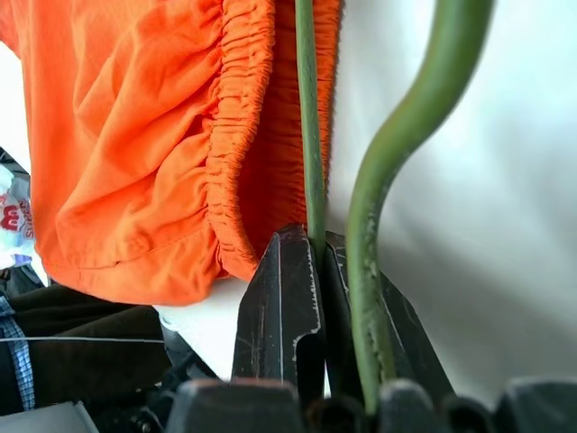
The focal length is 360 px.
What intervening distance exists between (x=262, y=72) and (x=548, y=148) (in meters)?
0.065

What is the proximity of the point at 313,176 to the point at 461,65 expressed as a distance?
0.040 meters

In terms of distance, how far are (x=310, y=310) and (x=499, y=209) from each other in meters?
0.050

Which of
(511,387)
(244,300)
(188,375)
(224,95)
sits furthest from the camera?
(188,375)

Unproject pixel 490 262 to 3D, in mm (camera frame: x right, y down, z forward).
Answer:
(48, 11, 82)

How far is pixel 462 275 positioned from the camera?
0.086 m

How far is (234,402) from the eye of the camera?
4.5 cm

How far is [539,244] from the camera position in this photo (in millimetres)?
75

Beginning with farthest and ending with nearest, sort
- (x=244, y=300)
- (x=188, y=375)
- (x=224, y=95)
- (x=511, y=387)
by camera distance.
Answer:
(x=188, y=375)
(x=224, y=95)
(x=244, y=300)
(x=511, y=387)

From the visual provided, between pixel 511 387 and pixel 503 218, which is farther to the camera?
pixel 503 218

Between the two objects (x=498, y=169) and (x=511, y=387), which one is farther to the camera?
(x=498, y=169)

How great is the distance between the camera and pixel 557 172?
71 mm

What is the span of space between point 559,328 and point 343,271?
0.164 feet

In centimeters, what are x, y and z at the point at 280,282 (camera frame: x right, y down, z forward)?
(-0.1, 1.3, 6.6)

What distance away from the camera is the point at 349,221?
2.23 inches

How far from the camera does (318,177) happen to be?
0.264 ft

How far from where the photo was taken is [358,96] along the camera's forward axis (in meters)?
0.092

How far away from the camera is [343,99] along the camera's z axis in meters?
0.094

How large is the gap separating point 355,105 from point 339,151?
1.2 centimetres

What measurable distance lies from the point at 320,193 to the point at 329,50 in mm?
38

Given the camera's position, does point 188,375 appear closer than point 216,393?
No

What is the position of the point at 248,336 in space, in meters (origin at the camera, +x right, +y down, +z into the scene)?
(-0.006, 0.021, 0.061)

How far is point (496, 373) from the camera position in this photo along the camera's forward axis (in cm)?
8.5
